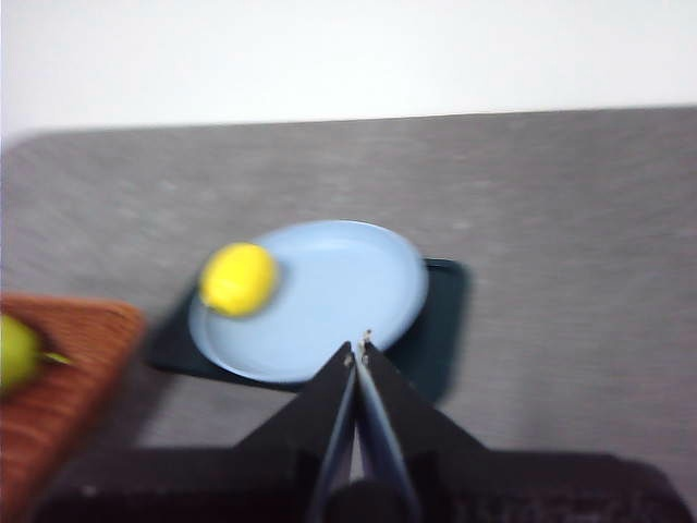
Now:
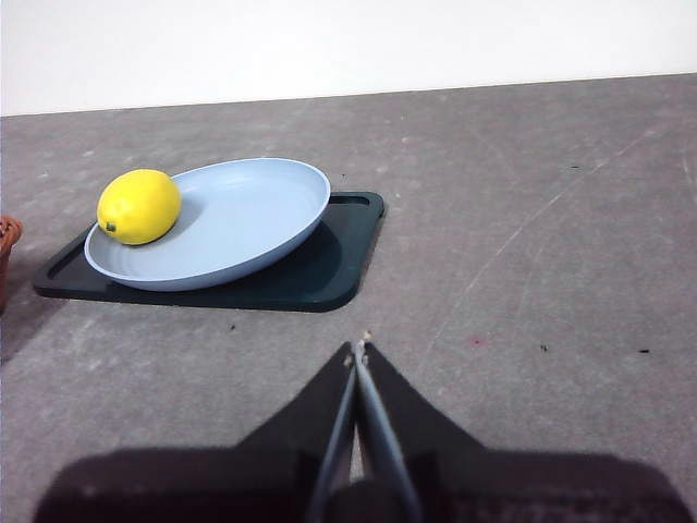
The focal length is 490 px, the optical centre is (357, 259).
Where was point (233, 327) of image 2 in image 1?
hidden
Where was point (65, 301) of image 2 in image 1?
[179, 376]
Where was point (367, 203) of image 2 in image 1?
[452, 274]
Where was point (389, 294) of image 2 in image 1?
[483, 394]
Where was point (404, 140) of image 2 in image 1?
[481, 184]
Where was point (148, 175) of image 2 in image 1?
[247, 253]
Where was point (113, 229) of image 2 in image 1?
[216, 308]
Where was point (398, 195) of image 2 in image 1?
[481, 263]
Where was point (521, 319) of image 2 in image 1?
[617, 437]
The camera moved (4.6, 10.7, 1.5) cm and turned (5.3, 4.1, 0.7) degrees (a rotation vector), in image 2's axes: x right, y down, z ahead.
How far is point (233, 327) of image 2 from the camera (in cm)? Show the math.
Match in image 1: hidden, so can't triangulate
Depth ~ 33.1 cm
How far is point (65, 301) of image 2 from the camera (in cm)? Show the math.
Match in image 1: (179, 376)
Lens distortion: small
Without the rotation = (179, 376) rotated by (-5.3, -4.1, -0.7) degrees = (134, 432)
Shift in y = 432 - 301 = 131 px
Pixels from centre = 432 - 259 = 173 px
Depth = (focal length * move down - pixels from centre * move ahead) / shift = (490 * 10.7 - 173 * 1.5) / 131 = (5243 - 259.5) / 131 = 4983.5 / 131 = 38.0 cm
